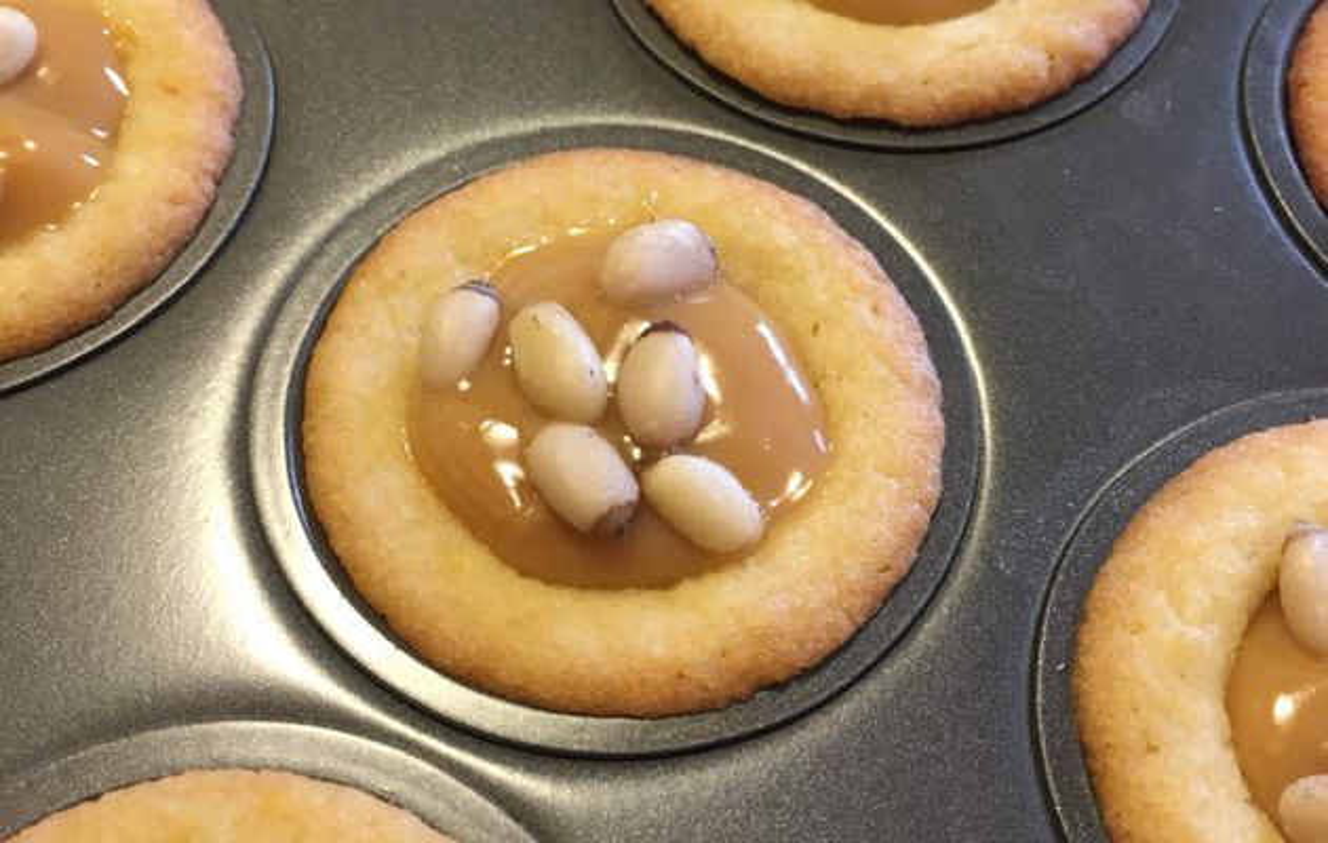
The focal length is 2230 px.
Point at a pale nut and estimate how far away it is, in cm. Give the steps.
Pixel: (660, 388)
Endpoints: (660, 447), (662, 323)
Apparent span = sqrt((662 - 660)**2 + (447 - 323)**2) = 124 px
True span ~ 1.2 cm
Distance from the camera = focal length * true span / apparent span = 2230 * 1.2 / 124 = 21.6 cm
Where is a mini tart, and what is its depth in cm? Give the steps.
Pixel: (627, 624)
Endpoints: (304, 447), (936, 447)
Apparent span = 936 - 304 = 632 px
True span ~ 6.2 cm
Distance from the camera = focal length * true span / apparent span = 2230 * 6.2 / 632 = 21.9 cm
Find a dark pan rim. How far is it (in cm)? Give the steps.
Pixel: (530, 719)
Endpoints: (251, 466), (985, 447)
Apparent span = sqrt((985 - 251)**2 + (466 - 447)**2) = 734 px
True span ~ 7.2 cm
Distance from the camera = focal length * true span / apparent span = 2230 * 7.2 / 734 = 21.9 cm
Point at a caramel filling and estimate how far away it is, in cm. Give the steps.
Pixel: (504, 422)
Endpoints: (416, 460), (812, 388)
Apparent span = sqrt((812 - 416)**2 + (460 - 388)**2) = 402 px
True span ~ 3.9 cm
Distance from the camera = focal length * true span / apparent span = 2230 * 3.9 / 402 = 21.6 cm
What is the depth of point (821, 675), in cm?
21.3
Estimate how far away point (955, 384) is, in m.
0.230
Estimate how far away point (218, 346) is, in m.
0.230
